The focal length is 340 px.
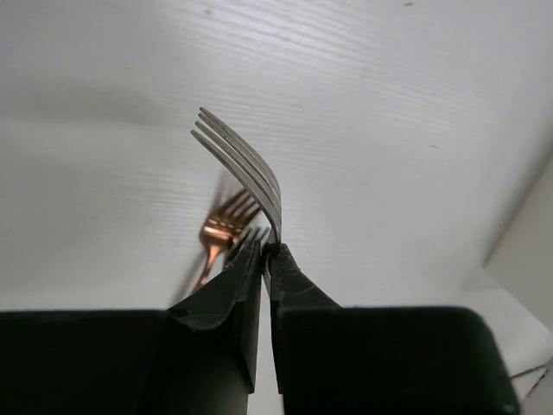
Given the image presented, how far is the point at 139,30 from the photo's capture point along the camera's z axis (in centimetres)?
14.4

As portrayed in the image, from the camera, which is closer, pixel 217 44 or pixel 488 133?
pixel 217 44

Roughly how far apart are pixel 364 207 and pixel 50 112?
20.1 cm

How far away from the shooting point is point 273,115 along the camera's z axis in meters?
0.189

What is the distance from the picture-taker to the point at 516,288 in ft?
1.202

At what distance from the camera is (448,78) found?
0.228 m

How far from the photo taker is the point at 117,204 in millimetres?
177

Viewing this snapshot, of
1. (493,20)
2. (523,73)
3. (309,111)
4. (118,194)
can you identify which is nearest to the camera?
(118,194)

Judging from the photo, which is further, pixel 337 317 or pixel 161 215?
pixel 161 215

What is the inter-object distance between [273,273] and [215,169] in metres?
0.102

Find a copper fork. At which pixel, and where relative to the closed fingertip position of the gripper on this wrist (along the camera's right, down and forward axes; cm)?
(220, 232), offset (-3.1, -0.4, 6.3)

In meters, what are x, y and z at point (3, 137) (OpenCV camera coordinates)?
(-0.117, -0.032, 0.142)

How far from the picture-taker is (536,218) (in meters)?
0.356

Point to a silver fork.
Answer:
[246,169]

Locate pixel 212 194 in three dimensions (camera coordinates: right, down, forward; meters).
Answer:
(-0.038, -0.010, 0.197)

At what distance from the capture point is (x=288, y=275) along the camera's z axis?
0.332ft

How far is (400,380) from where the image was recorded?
29 mm

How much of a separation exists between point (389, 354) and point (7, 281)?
207 millimetres
